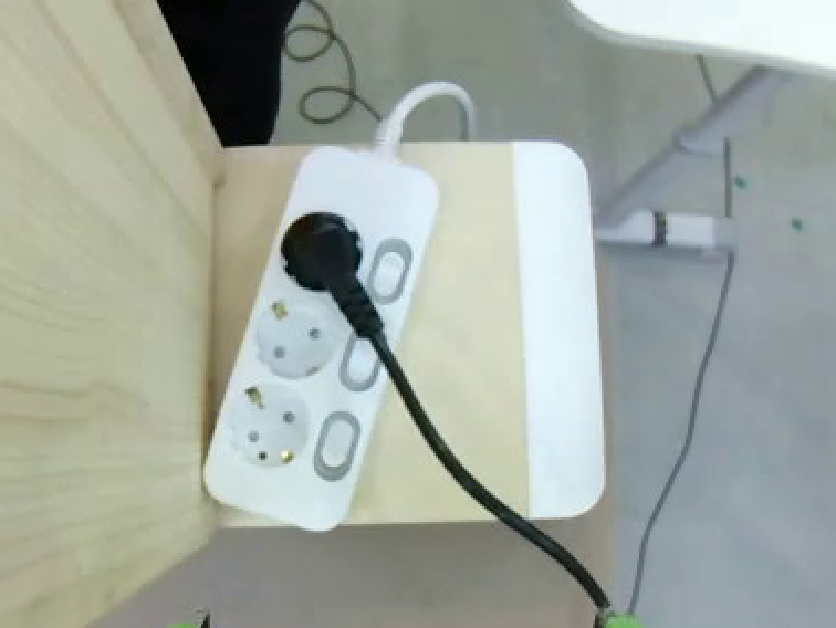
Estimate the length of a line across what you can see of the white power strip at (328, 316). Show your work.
Real size ≈ 18.1 cm
Edge pixels: (266, 516), (380, 154)
Size in the image = sqrt((380 - 266)^2 + (516 - 154)^2) = 380 px
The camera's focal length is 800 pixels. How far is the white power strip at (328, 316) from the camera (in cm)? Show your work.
Depth = focal length * real size / size in the image = 800 * 18.1 / 380 = 38.1 cm
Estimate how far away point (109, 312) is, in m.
0.229
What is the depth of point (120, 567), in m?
0.236
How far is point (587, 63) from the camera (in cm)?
141.8
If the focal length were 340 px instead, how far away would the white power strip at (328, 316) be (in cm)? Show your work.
Depth = focal length * real size / size in the image = 340 * 18.1 / 380 = 16.2 cm
